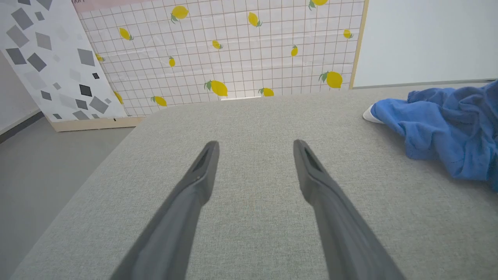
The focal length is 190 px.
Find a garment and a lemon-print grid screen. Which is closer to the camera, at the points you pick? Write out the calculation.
Garment: at (447, 120), depth ≈ 24.5 cm
Lemon-print grid screen: at (233, 50), depth ≈ 88.3 cm
Comparison: 24.5 < 88.3
Closer to the camera: garment
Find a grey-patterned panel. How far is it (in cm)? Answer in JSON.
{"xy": [47, 62], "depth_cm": 92.7}
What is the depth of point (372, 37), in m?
0.993
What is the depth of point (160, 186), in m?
0.274
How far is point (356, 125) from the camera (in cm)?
33.2
